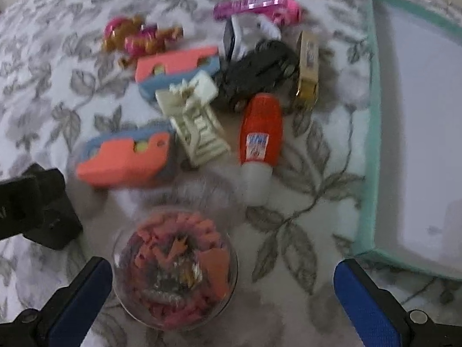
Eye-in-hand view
(1) The red glue tube stays where it is. Does the black toy car need to move up or down in the image to get there?
Solution: down
(2) From this view, does the red glue tube appear narrower than 4 centimetres?
Solution: yes
